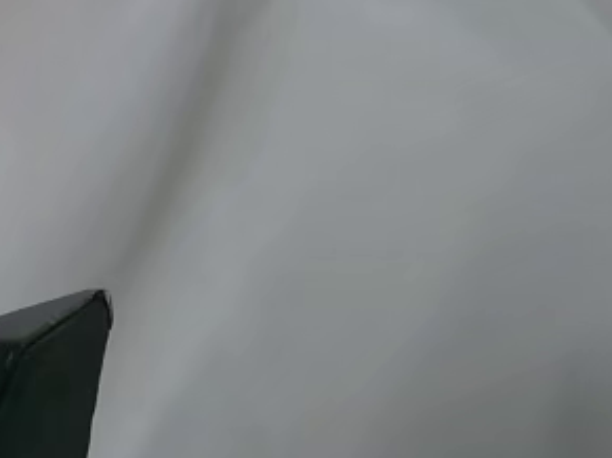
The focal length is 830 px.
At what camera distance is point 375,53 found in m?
0.200

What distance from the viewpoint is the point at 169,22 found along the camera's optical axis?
19.7 centimetres

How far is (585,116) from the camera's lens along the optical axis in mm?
183

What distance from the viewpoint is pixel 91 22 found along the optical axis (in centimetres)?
19.7

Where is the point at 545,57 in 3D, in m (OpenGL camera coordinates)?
(0.055, 0.040, -0.193)

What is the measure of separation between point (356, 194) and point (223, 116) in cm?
3.9

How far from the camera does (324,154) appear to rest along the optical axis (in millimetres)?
188

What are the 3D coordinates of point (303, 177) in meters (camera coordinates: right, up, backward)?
(-0.001, 0.012, -0.186)

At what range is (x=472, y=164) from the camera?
0.182 meters

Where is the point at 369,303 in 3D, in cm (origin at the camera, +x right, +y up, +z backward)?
(1.3, -1.5, -16.8)

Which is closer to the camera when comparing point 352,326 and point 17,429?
point 17,429

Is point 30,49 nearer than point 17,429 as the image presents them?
No

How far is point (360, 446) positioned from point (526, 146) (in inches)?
2.99

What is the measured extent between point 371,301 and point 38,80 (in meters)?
0.093

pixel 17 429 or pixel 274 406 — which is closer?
pixel 17 429

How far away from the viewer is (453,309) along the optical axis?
165 millimetres

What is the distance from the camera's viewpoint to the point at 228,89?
0.656 feet

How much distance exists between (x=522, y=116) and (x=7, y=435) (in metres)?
0.145

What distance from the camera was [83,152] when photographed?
18.6 centimetres

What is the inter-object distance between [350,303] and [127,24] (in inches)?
3.39

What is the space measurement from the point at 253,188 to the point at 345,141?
0.024 meters
